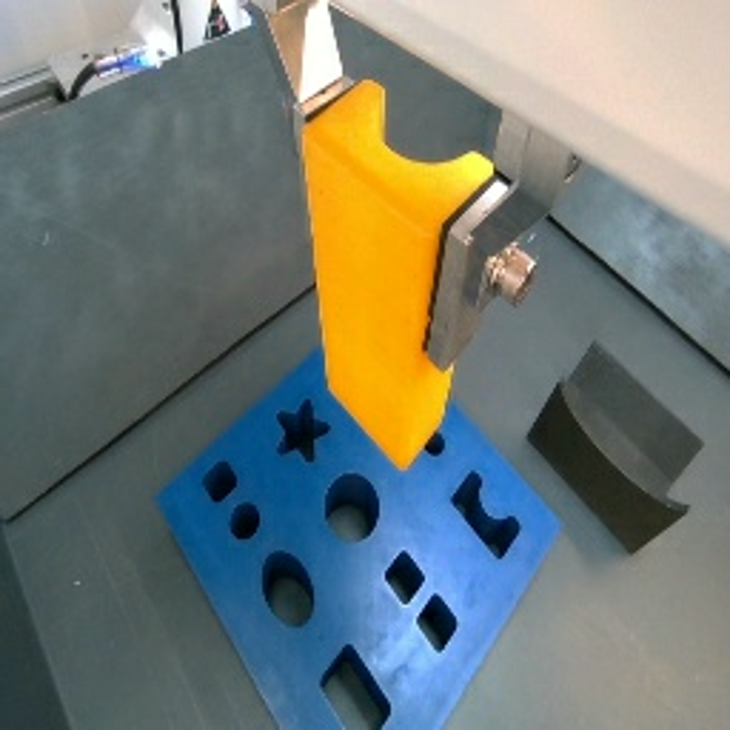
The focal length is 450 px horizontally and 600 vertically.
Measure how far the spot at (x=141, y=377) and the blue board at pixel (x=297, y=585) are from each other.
~205 mm

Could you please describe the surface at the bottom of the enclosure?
A plain, flat grey floor

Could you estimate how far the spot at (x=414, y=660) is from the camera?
~301 mm

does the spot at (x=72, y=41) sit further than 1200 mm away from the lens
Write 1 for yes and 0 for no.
0

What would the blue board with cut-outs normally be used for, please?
It is normally used for fitting matching shaped pieces into its holes.

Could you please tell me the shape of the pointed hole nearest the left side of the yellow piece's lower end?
A five-pointed star

